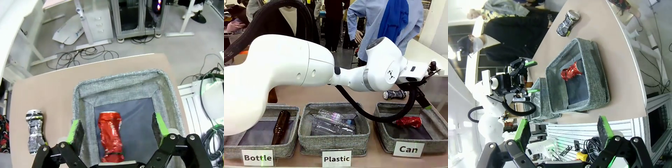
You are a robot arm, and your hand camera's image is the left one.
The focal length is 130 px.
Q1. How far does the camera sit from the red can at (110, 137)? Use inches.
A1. approx. 10.2 inches

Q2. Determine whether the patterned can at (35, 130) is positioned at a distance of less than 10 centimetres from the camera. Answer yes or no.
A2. no

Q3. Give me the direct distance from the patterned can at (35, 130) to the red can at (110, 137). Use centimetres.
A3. approx. 21.3 centimetres

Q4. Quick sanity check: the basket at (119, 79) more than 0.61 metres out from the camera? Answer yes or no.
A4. no

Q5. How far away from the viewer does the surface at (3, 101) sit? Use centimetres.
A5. approx. 139.2 centimetres

